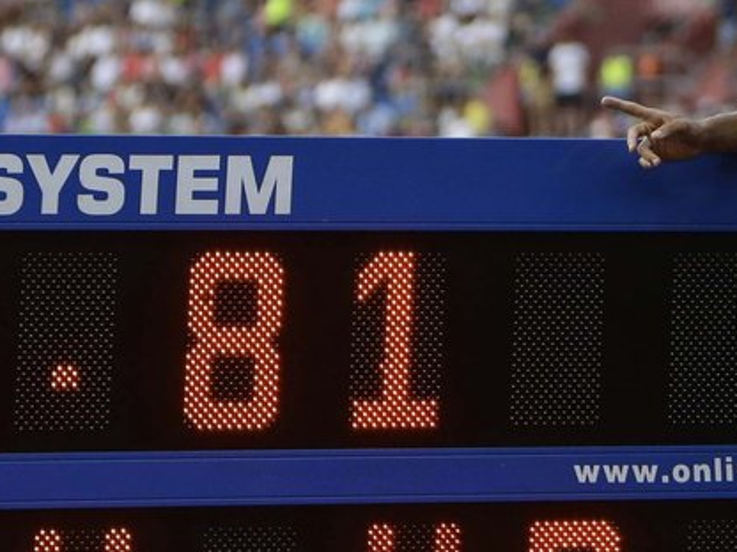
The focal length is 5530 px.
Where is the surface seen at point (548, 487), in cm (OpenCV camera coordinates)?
(39, 46, 1214)

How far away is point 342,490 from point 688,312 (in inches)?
38.9

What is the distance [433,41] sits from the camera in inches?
2549

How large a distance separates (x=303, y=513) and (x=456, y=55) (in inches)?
2057

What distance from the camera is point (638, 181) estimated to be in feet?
40.3

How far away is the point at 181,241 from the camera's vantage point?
11.7 m

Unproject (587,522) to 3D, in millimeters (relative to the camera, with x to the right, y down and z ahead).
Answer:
(483, 545, 12208)

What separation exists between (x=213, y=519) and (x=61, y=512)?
361 millimetres

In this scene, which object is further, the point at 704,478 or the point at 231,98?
the point at 231,98

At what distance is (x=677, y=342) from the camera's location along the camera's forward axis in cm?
1236

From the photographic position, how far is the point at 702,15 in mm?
63085

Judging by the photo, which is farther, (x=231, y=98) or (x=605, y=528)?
(x=231, y=98)

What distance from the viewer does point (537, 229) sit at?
39.9 ft

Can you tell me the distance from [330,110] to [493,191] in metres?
51.3

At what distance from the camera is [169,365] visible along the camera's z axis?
11733 mm

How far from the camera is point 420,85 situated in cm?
6340

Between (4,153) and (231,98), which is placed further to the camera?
(231,98)

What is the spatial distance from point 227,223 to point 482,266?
643 millimetres

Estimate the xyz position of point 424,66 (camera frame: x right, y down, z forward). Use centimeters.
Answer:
(65, -243, 6393)

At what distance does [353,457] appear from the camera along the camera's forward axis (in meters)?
11.9

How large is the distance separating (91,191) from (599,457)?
1.36 m
